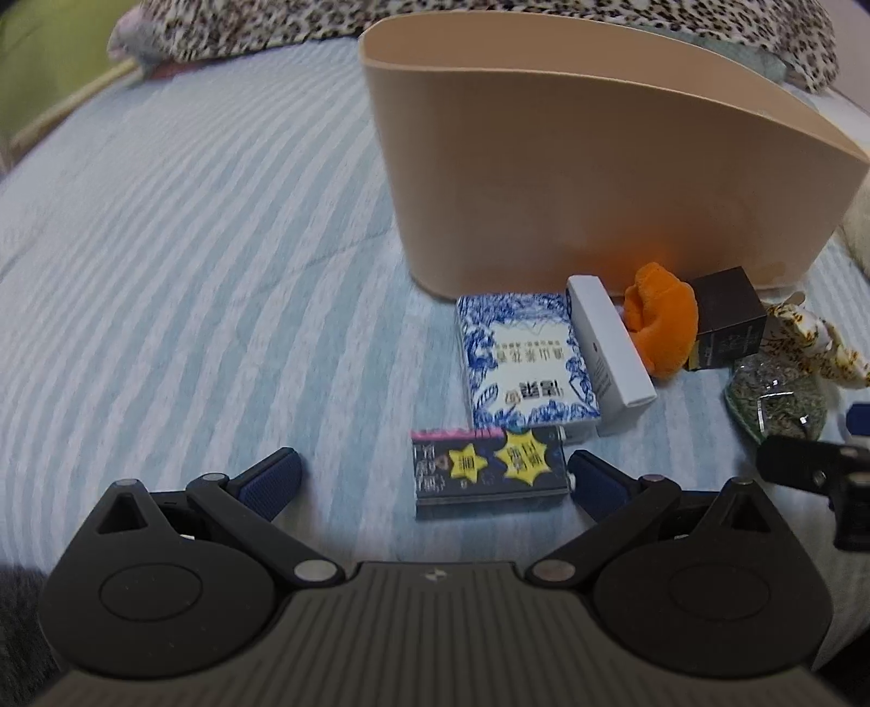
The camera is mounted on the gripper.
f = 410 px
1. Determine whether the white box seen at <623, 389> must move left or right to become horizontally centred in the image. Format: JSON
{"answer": "left"}
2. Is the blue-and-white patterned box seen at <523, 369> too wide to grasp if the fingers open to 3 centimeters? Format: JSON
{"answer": true}
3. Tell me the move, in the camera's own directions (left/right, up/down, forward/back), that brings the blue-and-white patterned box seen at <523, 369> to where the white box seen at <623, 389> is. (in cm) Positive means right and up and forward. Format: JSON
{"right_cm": 3.3, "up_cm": -0.6, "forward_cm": -1.6}
